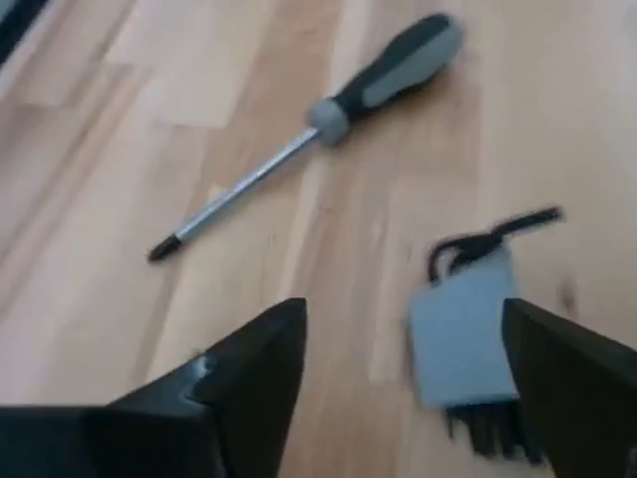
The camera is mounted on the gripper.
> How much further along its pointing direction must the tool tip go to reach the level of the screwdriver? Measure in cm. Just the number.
14.7
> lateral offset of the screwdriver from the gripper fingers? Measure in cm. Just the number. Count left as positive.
-1.8
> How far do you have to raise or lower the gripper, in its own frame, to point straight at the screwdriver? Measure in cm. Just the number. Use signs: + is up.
+7.0
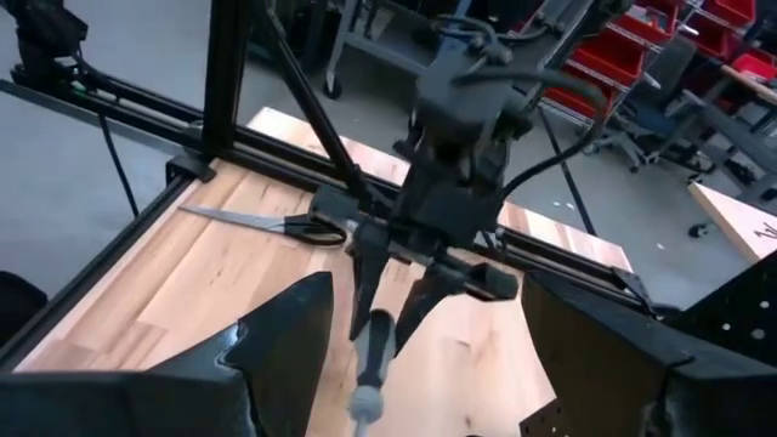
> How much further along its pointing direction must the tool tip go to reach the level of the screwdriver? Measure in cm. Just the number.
14.3
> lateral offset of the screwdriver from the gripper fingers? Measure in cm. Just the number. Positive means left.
+2.1
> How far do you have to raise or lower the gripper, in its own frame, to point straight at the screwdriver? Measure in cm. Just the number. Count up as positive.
-12.8
